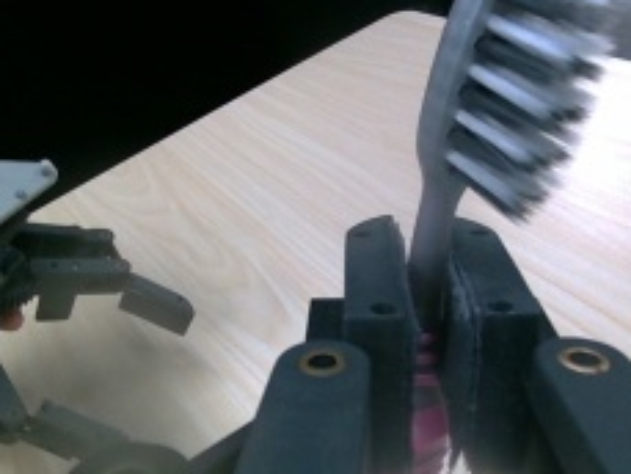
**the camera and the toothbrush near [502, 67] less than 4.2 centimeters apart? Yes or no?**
No.

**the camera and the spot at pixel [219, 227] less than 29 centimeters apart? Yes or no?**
No.

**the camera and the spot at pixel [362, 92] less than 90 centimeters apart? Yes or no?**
Yes.

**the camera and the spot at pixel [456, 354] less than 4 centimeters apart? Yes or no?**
No.

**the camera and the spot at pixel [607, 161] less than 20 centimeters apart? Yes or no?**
No.

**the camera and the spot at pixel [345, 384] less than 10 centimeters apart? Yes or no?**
Yes.

